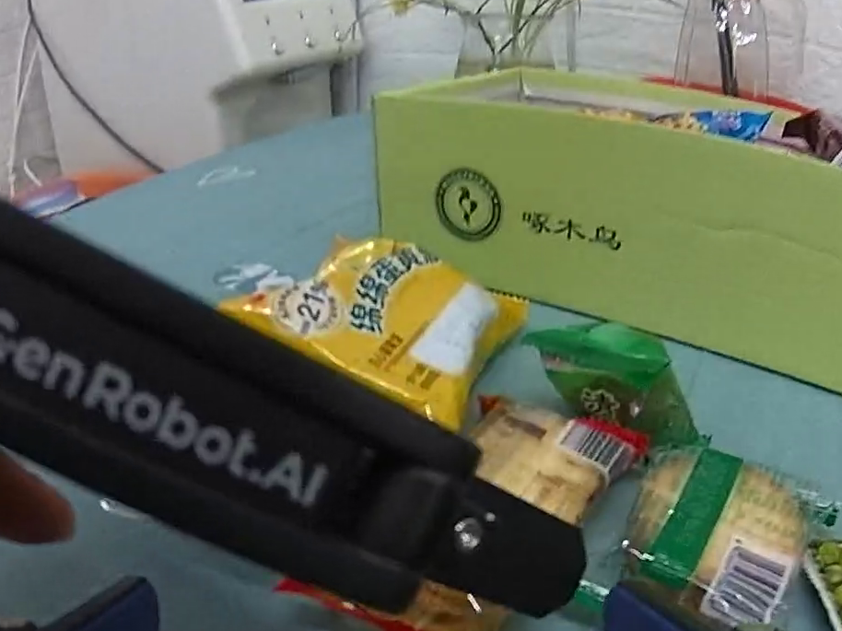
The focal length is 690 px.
For a 0.5 inches opening, is the packet at [608, 368] narrow enough?
no
Any idea how far the yellow snack pack at [383, 310] is from the packet at [608, 368]? Tell me briefly.
Looks like 3.0 inches.
